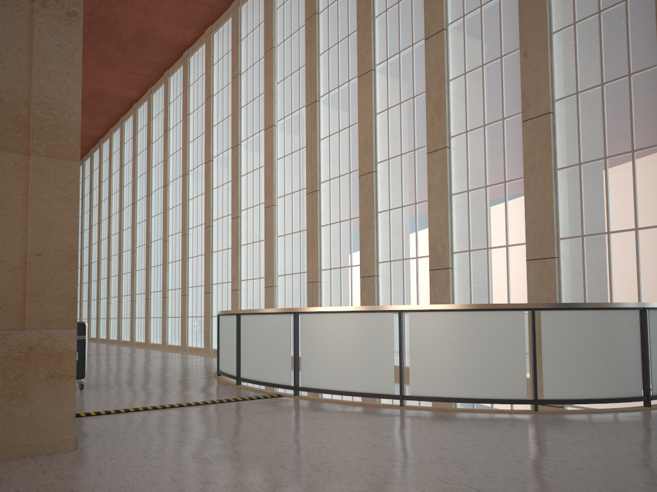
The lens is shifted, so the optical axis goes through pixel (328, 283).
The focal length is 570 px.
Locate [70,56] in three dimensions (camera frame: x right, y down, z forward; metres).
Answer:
(-3.19, -2.81, 7.03)

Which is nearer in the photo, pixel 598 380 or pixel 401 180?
pixel 598 380

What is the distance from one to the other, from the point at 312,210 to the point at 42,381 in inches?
629

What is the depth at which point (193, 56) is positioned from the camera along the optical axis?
3276 centimetres

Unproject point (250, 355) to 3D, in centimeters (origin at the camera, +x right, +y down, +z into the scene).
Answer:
(-174, 161, 1266)

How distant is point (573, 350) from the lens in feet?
30.3

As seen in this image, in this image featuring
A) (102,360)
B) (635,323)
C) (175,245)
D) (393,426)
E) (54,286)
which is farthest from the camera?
(175,245)

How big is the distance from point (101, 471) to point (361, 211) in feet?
48.2

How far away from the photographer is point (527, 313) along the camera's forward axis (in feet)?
46.4

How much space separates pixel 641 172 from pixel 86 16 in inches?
1118

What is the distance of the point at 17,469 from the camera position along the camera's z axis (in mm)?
5929

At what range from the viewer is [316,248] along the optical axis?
2160 cm

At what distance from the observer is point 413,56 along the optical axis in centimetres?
1772

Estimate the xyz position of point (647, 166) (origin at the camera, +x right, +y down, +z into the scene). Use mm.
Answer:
(6672, -2439, 11892)

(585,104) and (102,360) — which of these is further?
(102,360)

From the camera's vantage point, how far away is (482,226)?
1537cm

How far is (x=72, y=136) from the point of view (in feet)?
22.9

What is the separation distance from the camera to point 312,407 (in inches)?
392

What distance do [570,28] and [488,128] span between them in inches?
118

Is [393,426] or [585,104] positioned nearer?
[393,426]

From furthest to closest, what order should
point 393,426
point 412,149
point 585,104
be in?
point 412,149 > point 585,104 > point 393,426

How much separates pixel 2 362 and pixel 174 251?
28576 mm

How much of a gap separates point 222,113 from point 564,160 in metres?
20.1
